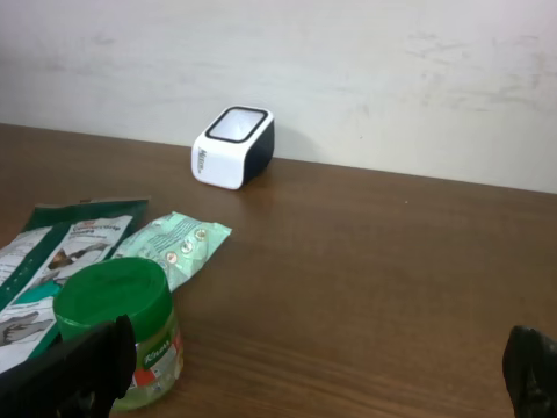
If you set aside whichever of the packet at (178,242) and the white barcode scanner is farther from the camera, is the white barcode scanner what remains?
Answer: no
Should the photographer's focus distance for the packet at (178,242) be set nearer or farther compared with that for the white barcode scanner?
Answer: nearer
